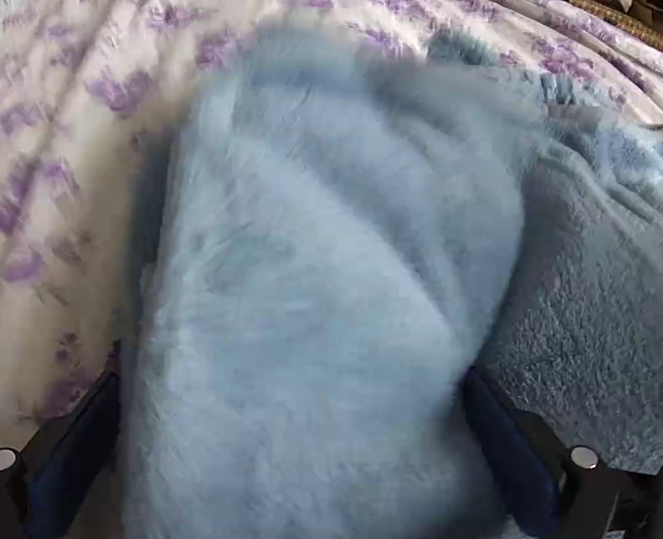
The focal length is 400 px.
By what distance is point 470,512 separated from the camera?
0.257 ft

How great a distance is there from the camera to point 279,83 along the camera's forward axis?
0.11 meters

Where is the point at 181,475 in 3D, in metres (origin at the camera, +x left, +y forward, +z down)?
(0.028, 0.064, 0.039)

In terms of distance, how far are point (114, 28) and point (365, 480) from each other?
31.0cm

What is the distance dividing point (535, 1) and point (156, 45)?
0.34m

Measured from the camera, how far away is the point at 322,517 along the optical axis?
2.82 inches

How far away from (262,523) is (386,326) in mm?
51

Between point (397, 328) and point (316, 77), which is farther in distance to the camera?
point (316, 77)

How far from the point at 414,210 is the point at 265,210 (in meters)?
0.04

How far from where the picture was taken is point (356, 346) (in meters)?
0.09

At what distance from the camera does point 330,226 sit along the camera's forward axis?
9.2 cm

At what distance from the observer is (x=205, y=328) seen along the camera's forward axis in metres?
0.08

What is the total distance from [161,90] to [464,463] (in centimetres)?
21.5

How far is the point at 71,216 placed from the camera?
13.0 cm

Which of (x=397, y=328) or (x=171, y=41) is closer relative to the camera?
(x=397, y=328)

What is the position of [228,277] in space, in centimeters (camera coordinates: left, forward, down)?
(2.1, 8.0, 0.2)

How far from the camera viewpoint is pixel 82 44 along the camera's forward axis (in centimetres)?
23.5

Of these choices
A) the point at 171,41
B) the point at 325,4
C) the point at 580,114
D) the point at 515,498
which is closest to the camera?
the point at 515,498

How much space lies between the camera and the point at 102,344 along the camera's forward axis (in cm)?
10.5

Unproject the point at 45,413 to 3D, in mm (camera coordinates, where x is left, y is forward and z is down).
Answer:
(84, 89, 44)

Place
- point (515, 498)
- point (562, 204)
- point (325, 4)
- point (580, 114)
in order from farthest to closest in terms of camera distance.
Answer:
1. point (325, 4)
2. point (580, 114)
3. point (562, 204)
4. point (515, 498)

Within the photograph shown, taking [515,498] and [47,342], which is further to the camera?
[47,342]

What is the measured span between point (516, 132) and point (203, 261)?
0.13m
